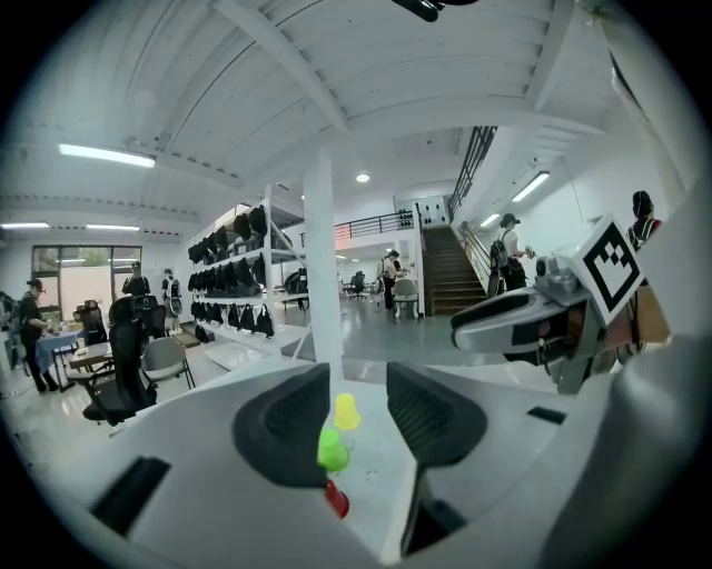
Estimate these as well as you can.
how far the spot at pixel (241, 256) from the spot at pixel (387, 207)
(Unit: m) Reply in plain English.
It's about 5.50 m.

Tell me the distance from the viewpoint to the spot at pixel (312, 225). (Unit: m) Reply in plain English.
1.61 m or so.

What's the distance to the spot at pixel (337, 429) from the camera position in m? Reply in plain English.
Estimated at 0.35 m.

